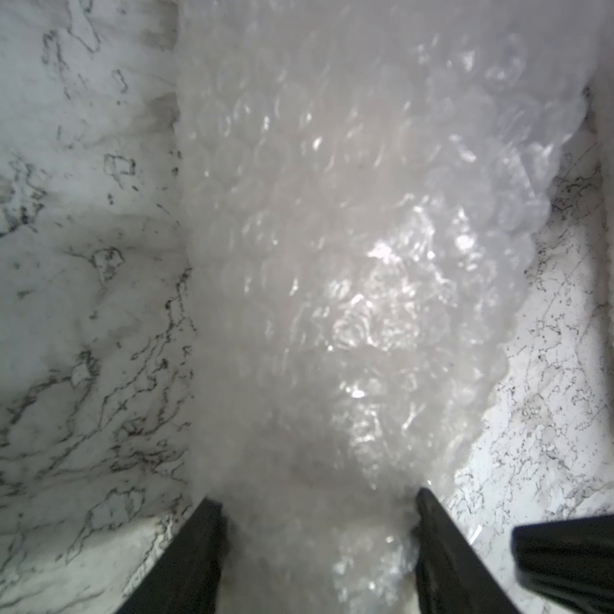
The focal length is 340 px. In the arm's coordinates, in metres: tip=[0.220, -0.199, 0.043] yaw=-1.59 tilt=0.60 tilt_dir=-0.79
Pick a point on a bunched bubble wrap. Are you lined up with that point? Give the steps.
Bunched bubble wrap: at (338, 265)
Going straight down, the gripper lands at: (266, 454)
Error right in the picture ≈ -0.005 m, after correcting for the viewing angle (in raw pixels, the point is right of the landing spot)
Error up in the picture ≈ 0.060 m
Picture right, in the arm's axes = (cos(yaw), sin(yaw)) = (cos(-1.59), sin(-1.59)) = (-0.019, -1.000)
Picture up, in the arm's axes = (-sin(yaw), cos(yaw)) = (1.000, -0.019)
Move = error right · picture right + error up · picture up = -0.005 · (-0.019, -1.000) + 0.060 · (1.000, -0.019) = (0.060, 0.004) m
New position = tip + move = (0.220, -0.199) + (0.060, 0.004) = (0.280, -0.195) m
Length of the move = √(0.060² + 0.004²) = 0.060 m
Lined up (within 0.02 m)? 0.060 ≥ 0.02, so no
